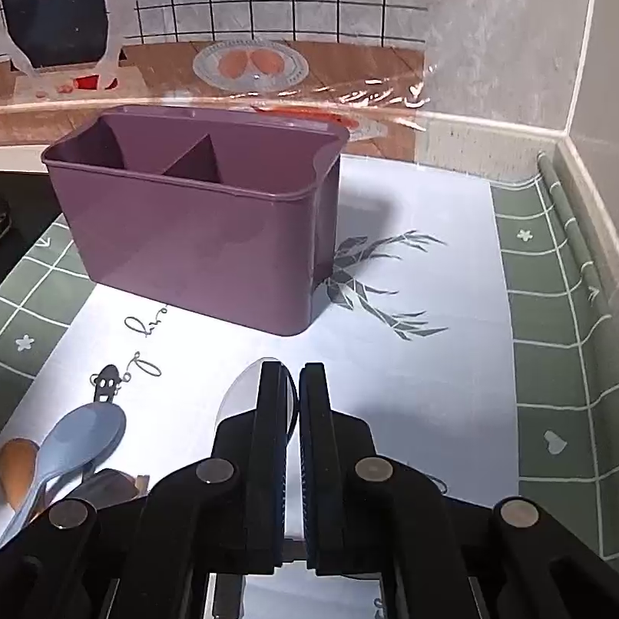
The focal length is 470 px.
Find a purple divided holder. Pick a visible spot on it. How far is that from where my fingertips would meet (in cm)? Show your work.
Where the fingertips would meet: pixel (295, 386), depth: about 12.9 cm
Purple divided holder: pixel (210, 226), depth: about 25.8 cm
Forward = object depth - fingertip depth = 25.8 - 12.9 = 12.9 cm
Right of the fingertips: about -4.6 cm
Down from the fingertips: about -5.3 cm
Total distance = sqrt(forward^2 + right^2 + down^2) = sqrt(12.9^2 + (-4.6)^2 + (-5.3)^2) = 14.7 cm
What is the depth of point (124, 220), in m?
0.281
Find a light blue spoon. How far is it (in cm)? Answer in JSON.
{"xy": [83, 441], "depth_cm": 23.4}
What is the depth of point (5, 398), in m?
0.259
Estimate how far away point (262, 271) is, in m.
0.268
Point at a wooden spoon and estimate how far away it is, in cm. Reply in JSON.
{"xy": [18, 468], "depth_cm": 22.0}
